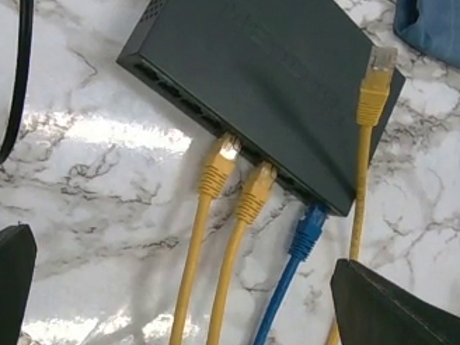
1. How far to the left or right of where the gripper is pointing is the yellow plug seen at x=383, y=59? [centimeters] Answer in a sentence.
Seen from the wrist camera, the yellow plug seen at x=383, y=59 is offset from the fingertips by 8.9 centimetres to the right.
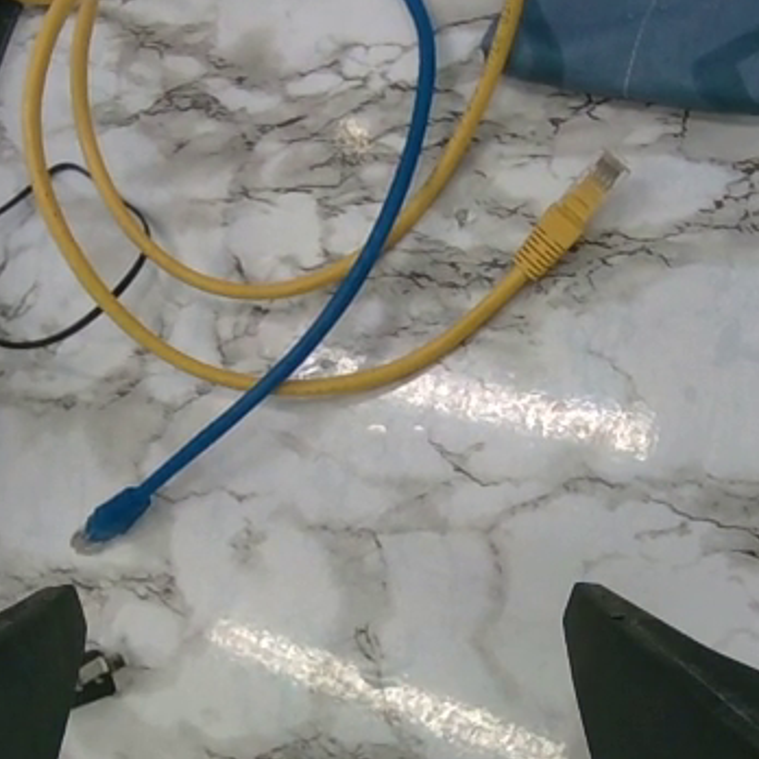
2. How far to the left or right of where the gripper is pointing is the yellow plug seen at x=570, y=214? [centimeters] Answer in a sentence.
Seen from the wrist camera, the yellow plug seen at x=570, y=214 is offset from the fingertips by 7.3 centimetres to the right.
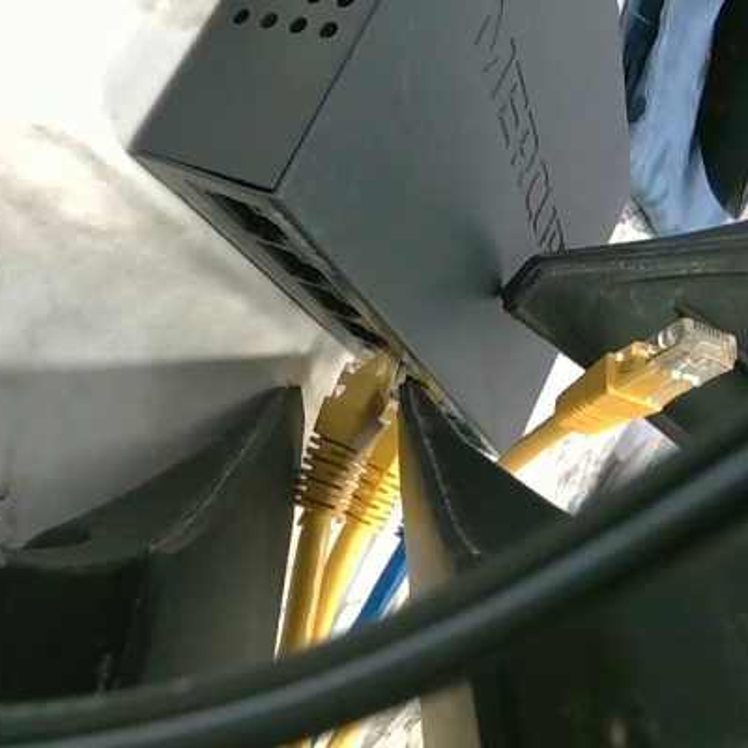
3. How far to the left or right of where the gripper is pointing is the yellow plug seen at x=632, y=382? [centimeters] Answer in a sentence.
Seen from the wrist camera, the yellow plug seen at x=632, y=382 is offset from the fingertips by 5.4 centimetres to the right.
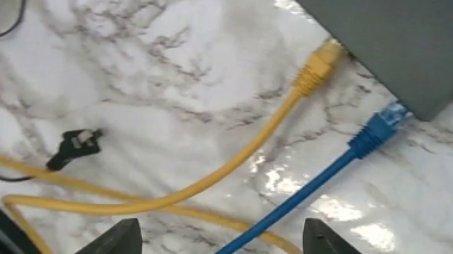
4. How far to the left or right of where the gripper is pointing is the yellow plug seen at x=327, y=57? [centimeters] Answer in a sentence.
Seen from the wrist camera, the yellow plug seen at x=327, y=57 is offset from the fingertips by 5.1 centimetres to the right.
